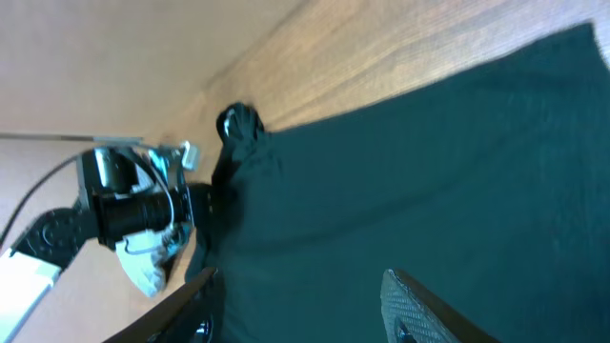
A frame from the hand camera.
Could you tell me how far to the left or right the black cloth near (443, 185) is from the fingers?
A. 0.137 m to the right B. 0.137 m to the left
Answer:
A. 0.137 m to the right
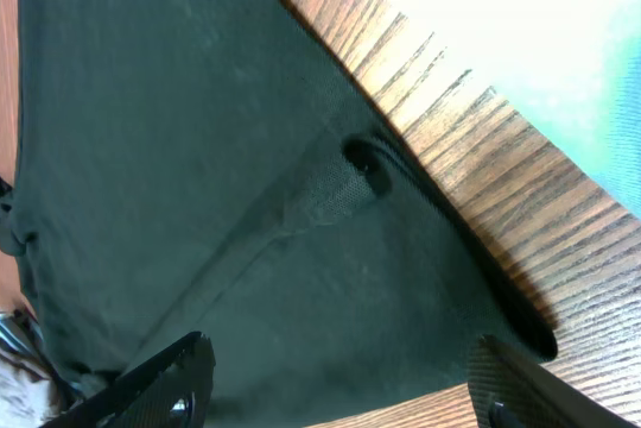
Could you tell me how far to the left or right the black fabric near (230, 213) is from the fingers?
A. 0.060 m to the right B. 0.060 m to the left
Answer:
B. 0.060 m to the left
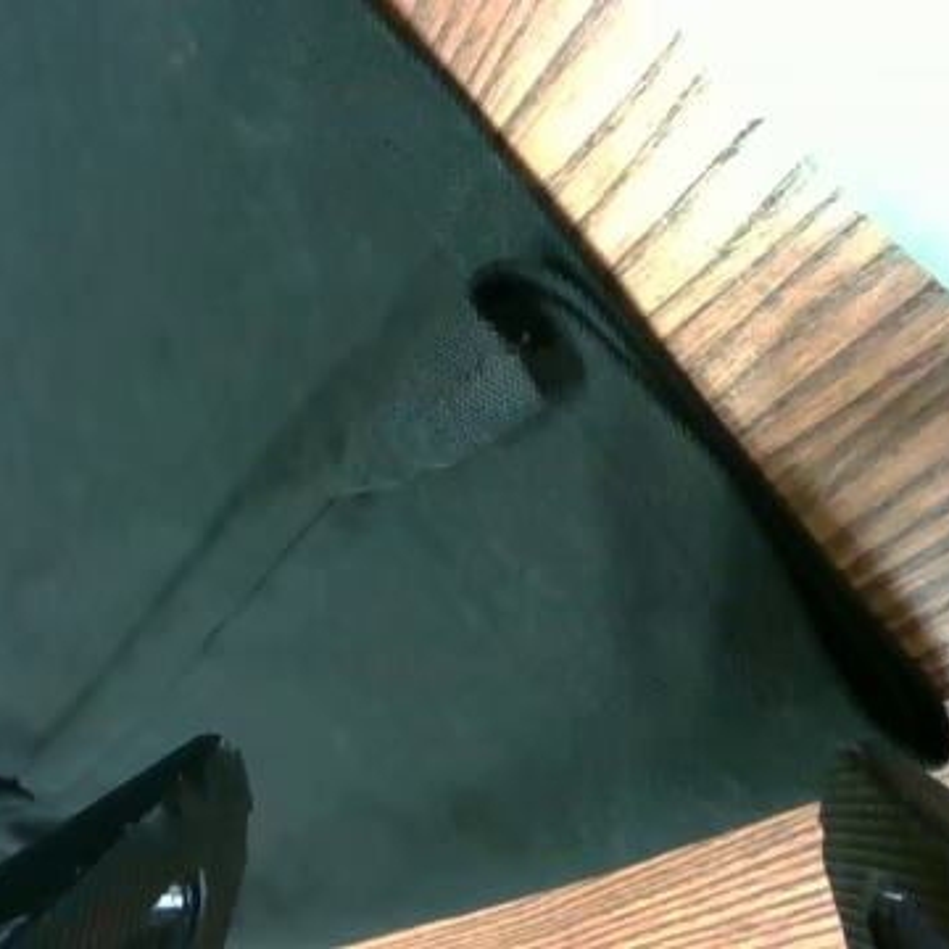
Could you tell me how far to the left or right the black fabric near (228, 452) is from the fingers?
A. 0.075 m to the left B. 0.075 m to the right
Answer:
A. 0.075 m to the left
